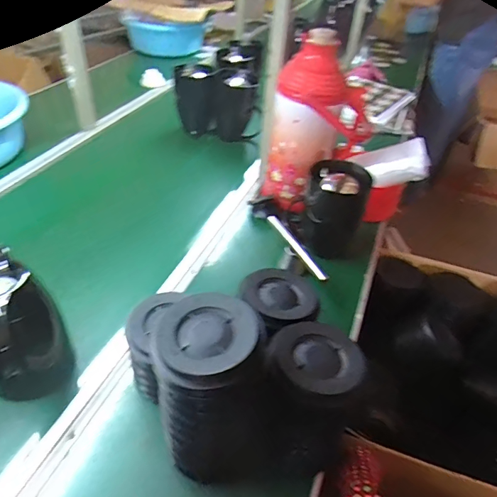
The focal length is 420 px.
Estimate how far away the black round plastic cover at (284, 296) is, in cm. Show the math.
Edge pixels: (239, 288), (319, 303)
Actual span ≈ 12.0 cm
Apparent span = √((319 − 239)² + (303 − 288)²) = 81 px
Depth = focal length × actual span ÷ apparent span = 420 × 12.0 ÷ 81 = 62.2 cm
